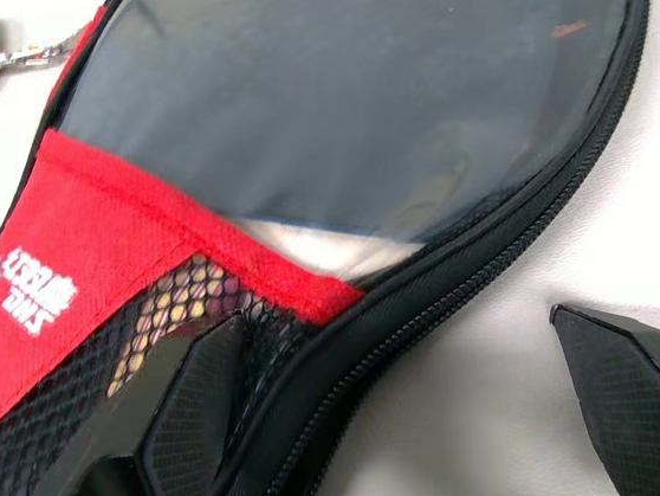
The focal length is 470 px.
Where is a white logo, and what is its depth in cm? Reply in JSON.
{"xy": [41, 295], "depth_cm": 12.5}
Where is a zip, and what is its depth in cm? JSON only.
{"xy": [457, 298], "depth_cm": 9.6}
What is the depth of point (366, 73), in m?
0.12
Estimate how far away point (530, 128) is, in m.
0.10
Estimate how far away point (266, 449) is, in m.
0.09
